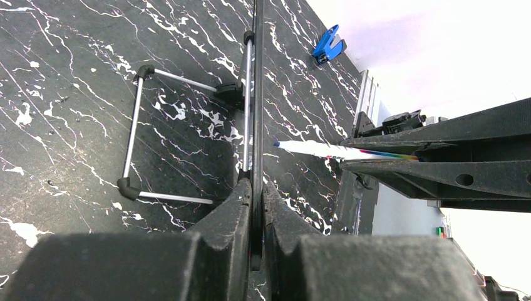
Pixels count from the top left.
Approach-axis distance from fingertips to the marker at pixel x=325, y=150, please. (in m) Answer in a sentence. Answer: For the fingertips to be even with the marker at pixel x=325, y=150, the arm must advance 0.047 m.
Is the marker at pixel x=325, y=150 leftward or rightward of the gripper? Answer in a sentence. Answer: The side of the gripper that the marker at pixel x=325, y=150 is on is the right.
